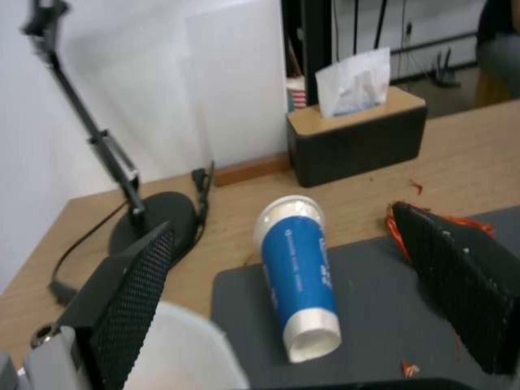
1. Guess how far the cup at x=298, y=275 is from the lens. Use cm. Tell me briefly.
The distance between the lens and the cup at x=298, y=275 is 26.4 centimeters.
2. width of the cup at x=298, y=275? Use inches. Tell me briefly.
The real width of the cup at x=298, y=275 is roughly 2.7 inches.
